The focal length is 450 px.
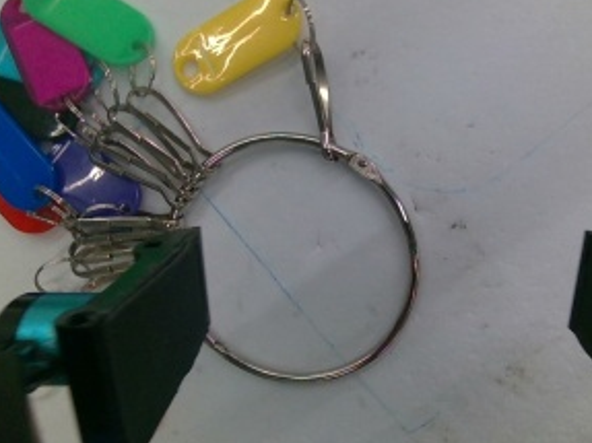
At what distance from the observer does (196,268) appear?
0.100 meters

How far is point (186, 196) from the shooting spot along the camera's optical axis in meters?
0.163

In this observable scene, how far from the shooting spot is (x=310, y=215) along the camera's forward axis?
0.516 ft

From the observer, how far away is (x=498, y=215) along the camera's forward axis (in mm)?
144

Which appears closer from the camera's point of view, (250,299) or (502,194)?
(502,194)

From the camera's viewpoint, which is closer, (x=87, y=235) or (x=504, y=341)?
(x=504, y=341)

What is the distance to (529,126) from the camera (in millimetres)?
140

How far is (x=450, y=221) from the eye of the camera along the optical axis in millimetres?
148

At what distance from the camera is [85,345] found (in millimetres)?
64

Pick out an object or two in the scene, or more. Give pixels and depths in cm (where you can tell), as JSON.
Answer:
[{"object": "yellow tag", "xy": [238, 40], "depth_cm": 15.3}, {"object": "green tag", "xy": [87, 17], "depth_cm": 16.2}, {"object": "metal key ring", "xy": [411, 237]}]

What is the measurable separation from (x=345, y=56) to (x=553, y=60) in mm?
68

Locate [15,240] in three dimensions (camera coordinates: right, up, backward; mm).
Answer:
(-106, -7, -182)

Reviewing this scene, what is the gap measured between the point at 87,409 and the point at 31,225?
0.421ft

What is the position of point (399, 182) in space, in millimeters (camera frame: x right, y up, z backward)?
(35, 13, -150)

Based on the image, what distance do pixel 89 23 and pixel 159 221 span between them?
0.072m

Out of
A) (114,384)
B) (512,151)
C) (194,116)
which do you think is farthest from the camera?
(194,116)

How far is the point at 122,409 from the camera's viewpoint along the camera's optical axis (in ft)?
0.222

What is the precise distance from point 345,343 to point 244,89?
0.096 meters
